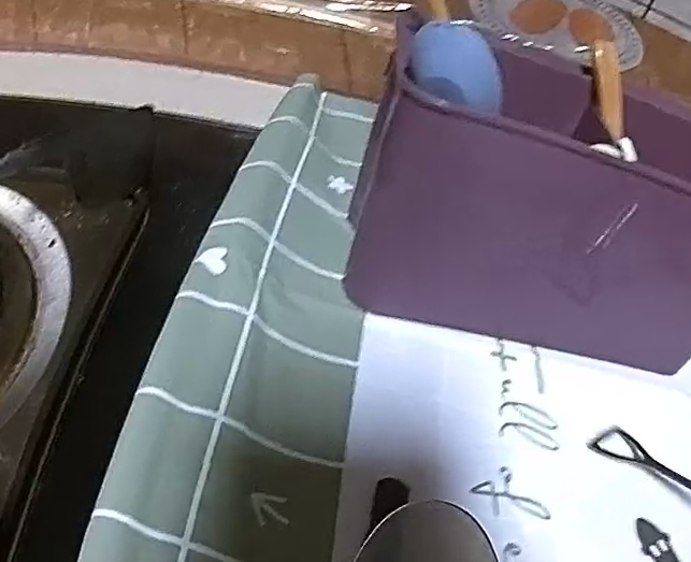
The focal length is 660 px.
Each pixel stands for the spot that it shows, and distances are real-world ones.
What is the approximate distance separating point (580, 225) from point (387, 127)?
0.273 feet

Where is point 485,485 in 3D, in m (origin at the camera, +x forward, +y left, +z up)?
(0.236, -0.052, -0.076)

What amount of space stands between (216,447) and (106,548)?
2.08 inches

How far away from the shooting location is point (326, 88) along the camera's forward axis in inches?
16.71

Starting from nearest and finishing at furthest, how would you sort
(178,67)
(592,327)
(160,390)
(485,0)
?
(160,390), (592,327), (485,0), (178,67)

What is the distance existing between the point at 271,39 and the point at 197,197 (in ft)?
0.502

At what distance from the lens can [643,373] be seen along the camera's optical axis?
30.3 cm

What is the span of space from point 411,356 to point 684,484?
136 mm

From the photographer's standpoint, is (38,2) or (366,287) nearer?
(366,287)

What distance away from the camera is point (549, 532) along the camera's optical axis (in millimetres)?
226

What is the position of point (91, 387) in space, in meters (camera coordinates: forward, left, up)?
(0.225, 0.092, -0.034)

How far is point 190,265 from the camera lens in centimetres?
27.9

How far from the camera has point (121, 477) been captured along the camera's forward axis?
18.9 cm

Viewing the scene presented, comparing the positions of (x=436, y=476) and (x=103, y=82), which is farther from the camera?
(x=103, y=82)

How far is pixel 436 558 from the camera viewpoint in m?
0.117

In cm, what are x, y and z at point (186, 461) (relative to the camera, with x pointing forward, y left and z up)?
(20.3, 5.2, -5.6)

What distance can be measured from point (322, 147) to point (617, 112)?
0.527 feet

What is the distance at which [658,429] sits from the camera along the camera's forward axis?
0.278 meters

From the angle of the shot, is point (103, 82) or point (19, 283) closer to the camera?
point (19, 283)

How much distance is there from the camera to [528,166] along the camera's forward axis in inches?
9.12

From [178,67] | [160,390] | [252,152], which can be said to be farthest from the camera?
[178,67]

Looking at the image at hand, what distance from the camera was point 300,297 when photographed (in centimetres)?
28.1

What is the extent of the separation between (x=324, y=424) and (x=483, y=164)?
0.111 m
